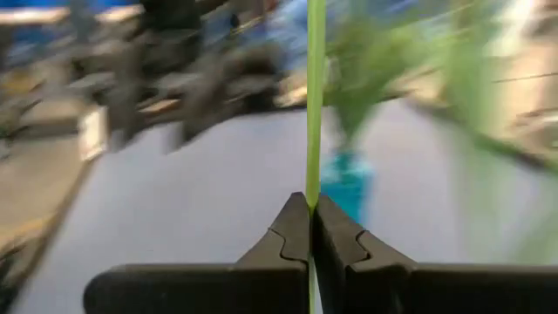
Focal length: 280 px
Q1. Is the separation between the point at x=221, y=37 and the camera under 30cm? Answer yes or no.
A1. Yes.

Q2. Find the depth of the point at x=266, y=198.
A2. About 39.9cm.

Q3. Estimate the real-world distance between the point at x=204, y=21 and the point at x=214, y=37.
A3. About 1.5cm.

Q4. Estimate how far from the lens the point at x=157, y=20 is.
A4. About 23.3cm.

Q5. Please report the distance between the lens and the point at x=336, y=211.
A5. About 8.6cm.

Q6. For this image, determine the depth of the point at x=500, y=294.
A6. About 3.4cm.

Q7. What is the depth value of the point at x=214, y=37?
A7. About 24.6cm.

